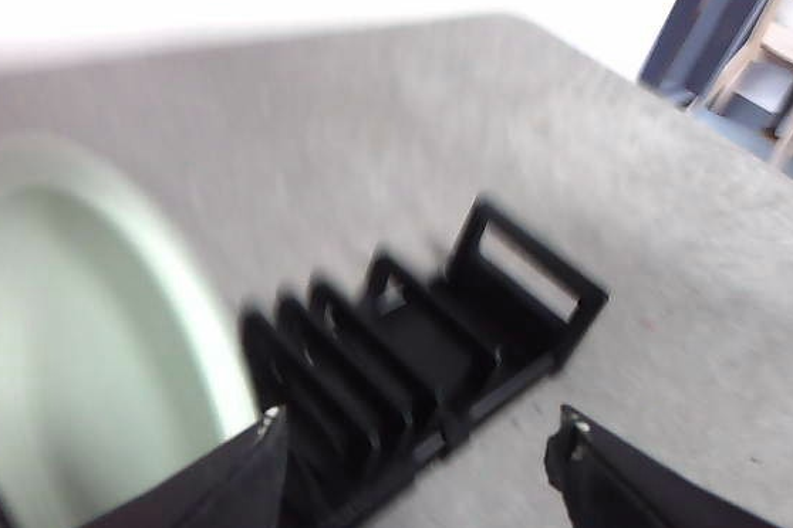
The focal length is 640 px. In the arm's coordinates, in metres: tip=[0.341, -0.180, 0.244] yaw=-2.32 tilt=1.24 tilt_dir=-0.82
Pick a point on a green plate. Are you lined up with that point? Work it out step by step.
Green plate: at (71, 354)
Spot straight below the gripper: below the picture
Offset right in the picture ≈ -0.125 m
Offset up in the picture ≈ 0.115 m
Picture right, in the arm's axes = (cos(yaw), sin(yaw)) = (cos(-2.32), sin(-2.32)) = (-0.681, -0.732)
Picture up, in the arm's axes = (-sin(yaw), cos(yaw)) = (0.732, -0.681)
Move = offset right × picture right + offset up × picture up = -0.125 × (-0.681, -0.732) + 0.115 × (0.732, -0.681) = (0.169, 0.013) m
Target = tip + move = (0.341, -0.180) + (0.169, 0.013) = (0.510, -0.167) m
Length of the move = √(0.169² + 0.013²) = 0.169 m
Lined up (within 0.02 m)? 0.169 ≥ 0.02, so no
